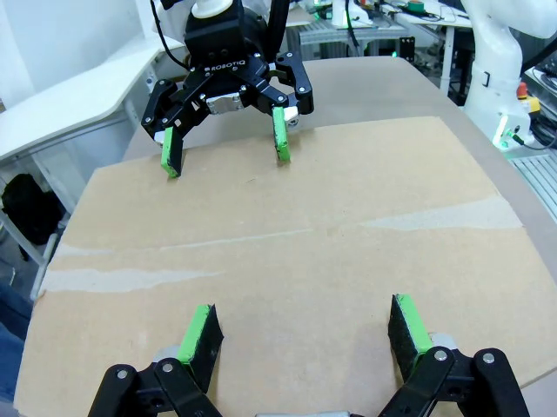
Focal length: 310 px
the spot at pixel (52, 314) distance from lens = 0.154 m
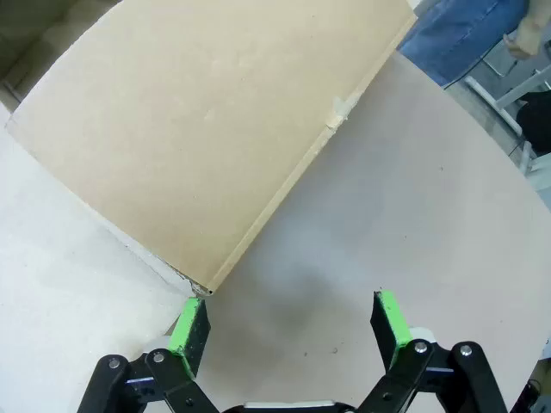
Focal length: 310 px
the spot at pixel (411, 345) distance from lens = 0.093 m
